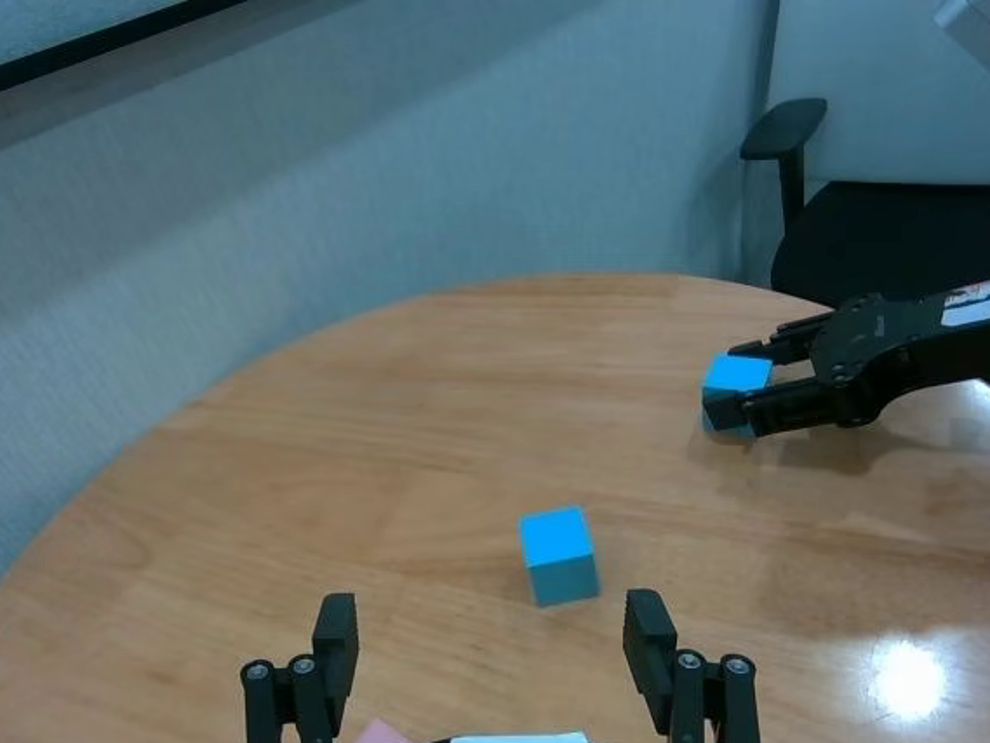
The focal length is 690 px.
the light blue block located at (557, 548) length ... 0.041m
the light blue block located at (557, 548) aperture needed ... 0.029m
range to the light blue block located at (557, 548) ... 0.303m
